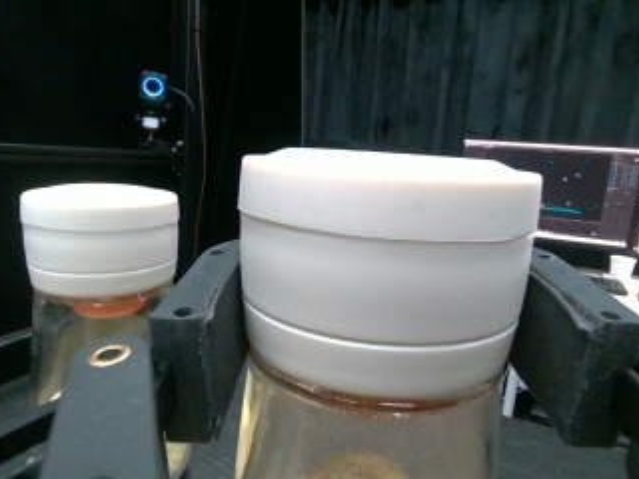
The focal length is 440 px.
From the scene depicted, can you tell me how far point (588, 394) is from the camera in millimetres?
66

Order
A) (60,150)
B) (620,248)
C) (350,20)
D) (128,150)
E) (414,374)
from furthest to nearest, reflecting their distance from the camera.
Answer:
(350,20)
(620,248)
(128,150)
(60,150)
(414,374)

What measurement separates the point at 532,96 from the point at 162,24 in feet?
4.277

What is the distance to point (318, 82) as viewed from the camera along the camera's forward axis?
203.3 centimetres

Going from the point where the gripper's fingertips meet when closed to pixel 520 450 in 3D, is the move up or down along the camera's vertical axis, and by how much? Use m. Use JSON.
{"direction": "down", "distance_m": 0.107}

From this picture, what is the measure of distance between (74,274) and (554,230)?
1.569 m

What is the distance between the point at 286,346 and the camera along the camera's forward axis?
6.9cm

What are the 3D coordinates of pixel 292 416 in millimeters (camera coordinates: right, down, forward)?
(-4, 29, 71)

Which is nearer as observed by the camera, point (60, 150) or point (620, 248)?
point (60, 150)

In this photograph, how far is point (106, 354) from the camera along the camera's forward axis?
0.219 ft

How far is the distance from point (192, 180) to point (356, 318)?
132.1cm

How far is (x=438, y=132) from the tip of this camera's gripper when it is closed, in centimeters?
183.3

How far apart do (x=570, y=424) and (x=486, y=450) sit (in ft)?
0.048

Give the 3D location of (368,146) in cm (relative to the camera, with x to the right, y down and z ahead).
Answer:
(22.4, -42.2, 197.1)

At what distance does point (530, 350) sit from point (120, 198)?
13.9cm

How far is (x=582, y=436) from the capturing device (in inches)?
2.67

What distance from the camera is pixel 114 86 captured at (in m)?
1.137

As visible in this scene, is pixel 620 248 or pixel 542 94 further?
pixel 542 94

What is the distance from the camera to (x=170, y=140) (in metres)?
1.266

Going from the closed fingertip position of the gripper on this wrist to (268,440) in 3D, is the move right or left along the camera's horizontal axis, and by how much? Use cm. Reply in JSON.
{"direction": "left", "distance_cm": 2.2}

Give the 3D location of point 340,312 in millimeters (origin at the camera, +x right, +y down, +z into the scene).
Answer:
(3, 11, 64)

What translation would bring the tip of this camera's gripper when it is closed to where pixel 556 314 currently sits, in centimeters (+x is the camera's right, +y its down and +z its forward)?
(2.7, 0.6, -3.9)

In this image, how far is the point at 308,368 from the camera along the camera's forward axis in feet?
0.222

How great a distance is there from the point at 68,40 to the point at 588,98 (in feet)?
5.274

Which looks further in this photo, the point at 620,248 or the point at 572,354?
the point at 620,248

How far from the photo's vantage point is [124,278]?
0.155 m

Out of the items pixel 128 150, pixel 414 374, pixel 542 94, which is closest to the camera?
pixel 414 374
